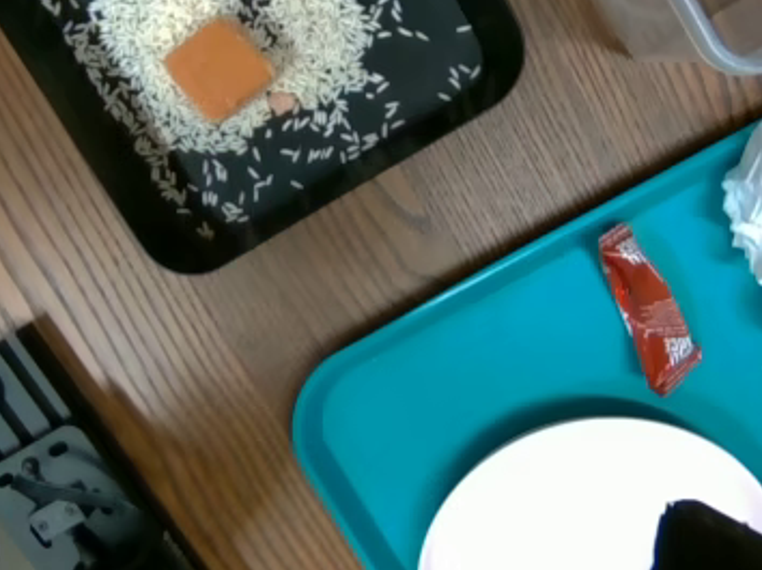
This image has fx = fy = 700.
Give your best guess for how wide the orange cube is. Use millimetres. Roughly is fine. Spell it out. thirty-six millimetres
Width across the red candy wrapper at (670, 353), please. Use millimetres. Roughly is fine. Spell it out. twenty-four millimetres
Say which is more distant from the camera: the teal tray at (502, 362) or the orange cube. the teal tray
